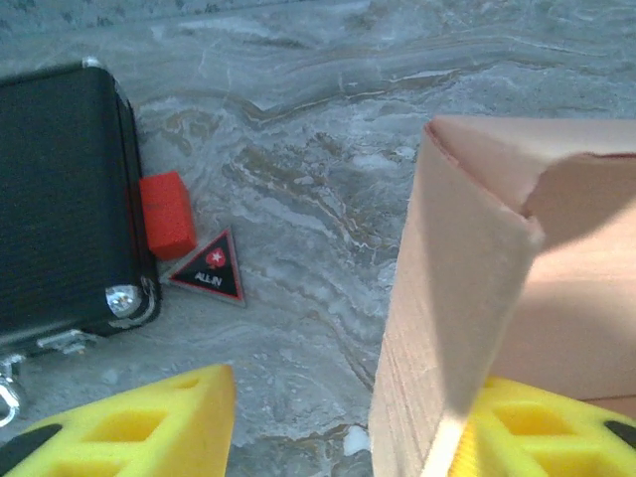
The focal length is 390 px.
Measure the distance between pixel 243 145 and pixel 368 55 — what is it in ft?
0.518

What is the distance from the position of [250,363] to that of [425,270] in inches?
8.85

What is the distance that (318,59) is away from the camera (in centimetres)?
38.4

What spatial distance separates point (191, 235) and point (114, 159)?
74 millimetres

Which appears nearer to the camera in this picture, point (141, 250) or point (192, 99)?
point (141, 250)

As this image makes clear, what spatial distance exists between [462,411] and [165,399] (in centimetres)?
5.4

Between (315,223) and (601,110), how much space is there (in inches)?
11.62

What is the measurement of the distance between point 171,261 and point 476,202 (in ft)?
0.913

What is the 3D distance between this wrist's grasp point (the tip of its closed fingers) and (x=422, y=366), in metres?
0.023

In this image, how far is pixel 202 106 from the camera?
0.361 m

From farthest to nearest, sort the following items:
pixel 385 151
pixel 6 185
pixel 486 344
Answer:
1. pixel 385 151
2. pixel 6 185
3. pixel 486 344

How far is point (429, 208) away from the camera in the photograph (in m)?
0.083

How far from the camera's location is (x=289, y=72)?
377mm

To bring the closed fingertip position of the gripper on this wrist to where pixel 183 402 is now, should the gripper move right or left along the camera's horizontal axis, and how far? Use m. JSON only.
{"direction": "left", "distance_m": 0.027}

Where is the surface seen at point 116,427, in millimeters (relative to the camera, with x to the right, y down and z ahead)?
(-37, 34, 70)

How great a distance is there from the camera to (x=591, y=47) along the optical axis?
39.4 centimetres

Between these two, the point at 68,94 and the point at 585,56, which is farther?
the point at 585,56

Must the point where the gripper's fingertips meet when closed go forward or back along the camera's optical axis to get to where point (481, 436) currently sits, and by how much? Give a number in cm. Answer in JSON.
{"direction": "back", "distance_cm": 3.2}

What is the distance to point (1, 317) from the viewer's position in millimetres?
225

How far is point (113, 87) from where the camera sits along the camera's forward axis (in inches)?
11.89

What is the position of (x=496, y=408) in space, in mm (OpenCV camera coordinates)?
(31, 30, 68)

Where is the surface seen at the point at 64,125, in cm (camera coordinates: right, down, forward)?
(-18.2, -8.0, 27.2)

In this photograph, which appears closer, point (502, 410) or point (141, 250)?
point (502, 410)

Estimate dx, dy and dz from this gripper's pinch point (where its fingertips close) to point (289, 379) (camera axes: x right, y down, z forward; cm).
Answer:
(-2.5, 6.5, 18.4)

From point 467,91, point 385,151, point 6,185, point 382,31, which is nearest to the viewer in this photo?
point 6,185

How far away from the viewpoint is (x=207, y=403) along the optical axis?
2.94 inches

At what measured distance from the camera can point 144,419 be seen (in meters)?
0.071
